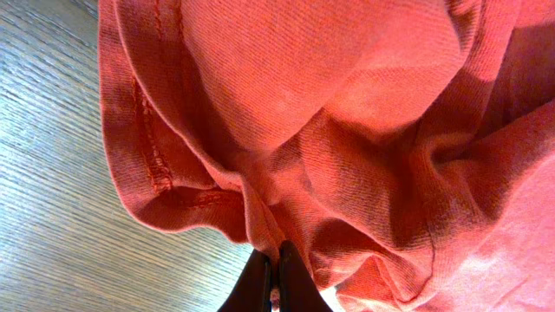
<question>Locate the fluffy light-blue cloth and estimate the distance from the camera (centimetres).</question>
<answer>no fluffy light-blue cloth visible</answer>
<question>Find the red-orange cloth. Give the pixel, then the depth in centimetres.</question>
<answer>(286, 199), 10.7 centimetres</answer>
